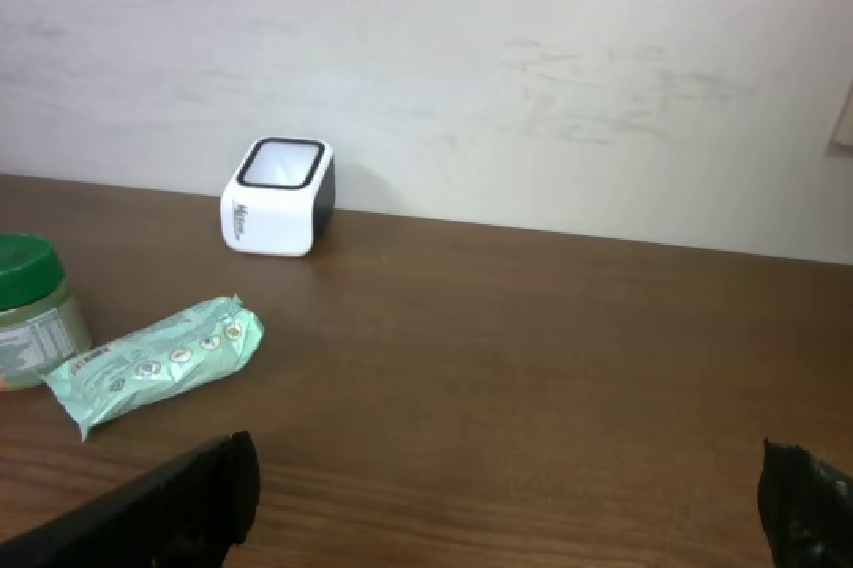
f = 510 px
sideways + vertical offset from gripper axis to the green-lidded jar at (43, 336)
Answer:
left: 288 mm, down: 94 mm
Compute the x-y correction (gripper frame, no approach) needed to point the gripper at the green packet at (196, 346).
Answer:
left: 197 mm, down: 105 mm
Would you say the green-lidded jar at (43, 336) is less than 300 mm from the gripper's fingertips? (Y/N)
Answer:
N
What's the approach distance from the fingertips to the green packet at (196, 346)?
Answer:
212 mm
